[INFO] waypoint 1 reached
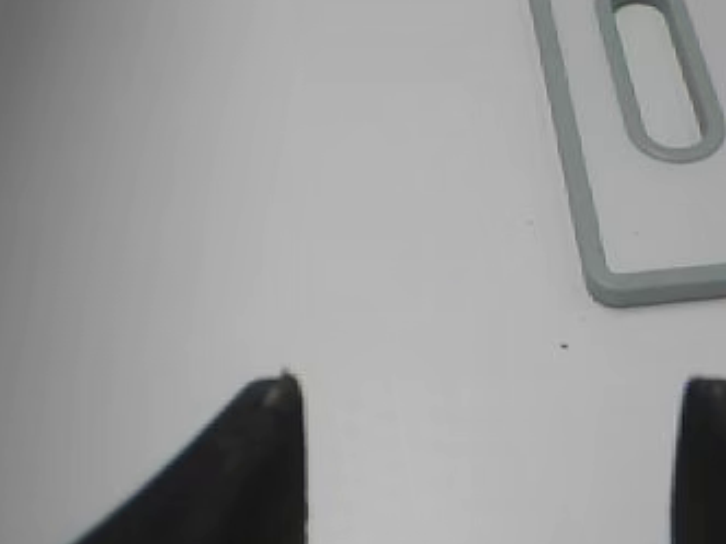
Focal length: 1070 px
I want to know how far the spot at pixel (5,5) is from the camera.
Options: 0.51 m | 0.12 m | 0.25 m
0.51 m
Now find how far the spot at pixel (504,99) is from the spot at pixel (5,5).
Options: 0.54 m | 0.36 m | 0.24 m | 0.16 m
0.24 m
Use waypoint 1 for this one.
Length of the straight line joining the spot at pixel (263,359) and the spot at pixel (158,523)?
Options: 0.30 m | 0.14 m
0.30 m
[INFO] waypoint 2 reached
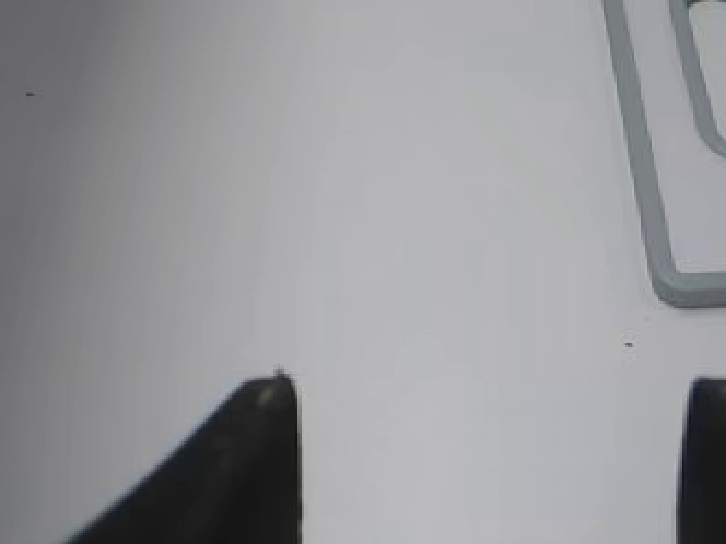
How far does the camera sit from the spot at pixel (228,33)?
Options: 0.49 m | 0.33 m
0.49 m
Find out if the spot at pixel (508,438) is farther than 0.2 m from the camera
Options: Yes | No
Yes
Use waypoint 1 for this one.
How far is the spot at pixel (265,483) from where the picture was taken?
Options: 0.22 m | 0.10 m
0.10 m
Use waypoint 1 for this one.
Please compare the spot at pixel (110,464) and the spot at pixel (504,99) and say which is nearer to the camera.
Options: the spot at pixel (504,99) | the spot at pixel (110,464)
the spot at pixel (110,464)
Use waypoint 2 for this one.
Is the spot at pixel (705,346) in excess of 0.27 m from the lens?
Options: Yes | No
Yes
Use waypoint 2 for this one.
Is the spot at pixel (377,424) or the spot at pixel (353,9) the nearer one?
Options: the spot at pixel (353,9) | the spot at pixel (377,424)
the spot at pixel (377,424)
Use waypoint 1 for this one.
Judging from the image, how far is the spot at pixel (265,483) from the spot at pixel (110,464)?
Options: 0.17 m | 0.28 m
0.28 m
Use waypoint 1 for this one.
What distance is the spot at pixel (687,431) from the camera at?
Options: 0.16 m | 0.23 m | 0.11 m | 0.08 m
0.11 m
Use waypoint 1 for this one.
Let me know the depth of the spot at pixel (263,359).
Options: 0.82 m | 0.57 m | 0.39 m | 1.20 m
0.39 m
